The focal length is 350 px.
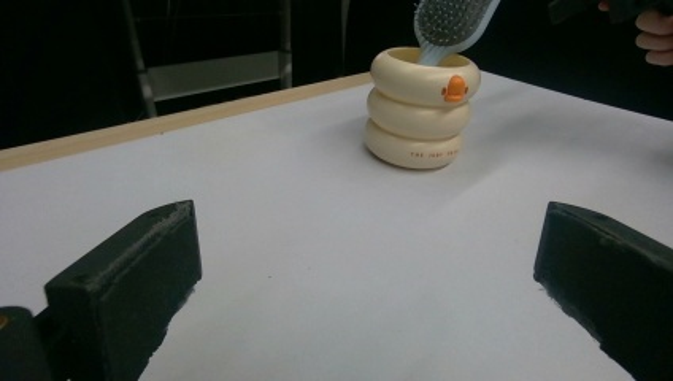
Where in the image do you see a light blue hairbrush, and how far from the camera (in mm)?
[451,19], 316 mm

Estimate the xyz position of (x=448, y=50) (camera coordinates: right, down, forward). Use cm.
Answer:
(10.6, -13.3, 32.4)

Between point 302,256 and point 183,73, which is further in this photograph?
point 183,73

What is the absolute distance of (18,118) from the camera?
1.198 metres

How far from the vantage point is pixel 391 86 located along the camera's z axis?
1.001ft

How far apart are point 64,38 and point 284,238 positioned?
1.353m

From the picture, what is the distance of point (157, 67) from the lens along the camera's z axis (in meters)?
1.530

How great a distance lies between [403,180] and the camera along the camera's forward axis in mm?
331

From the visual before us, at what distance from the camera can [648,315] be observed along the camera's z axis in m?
0.062

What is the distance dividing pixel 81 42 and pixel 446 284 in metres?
1.431

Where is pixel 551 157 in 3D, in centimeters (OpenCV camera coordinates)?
(24.8, -3.8, 39.5)

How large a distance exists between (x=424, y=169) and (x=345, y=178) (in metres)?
0.086

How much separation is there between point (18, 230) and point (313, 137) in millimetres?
265

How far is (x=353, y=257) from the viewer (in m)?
0.242

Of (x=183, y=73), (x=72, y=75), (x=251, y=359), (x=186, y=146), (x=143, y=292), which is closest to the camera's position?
(x=143, y=292)

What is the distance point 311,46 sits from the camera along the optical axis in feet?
6.779

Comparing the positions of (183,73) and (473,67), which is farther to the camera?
(183,73)

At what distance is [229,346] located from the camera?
18.1 centimetres

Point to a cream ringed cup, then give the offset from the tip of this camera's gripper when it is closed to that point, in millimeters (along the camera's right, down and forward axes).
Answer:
(418, 108), offset (63, -80, 193)
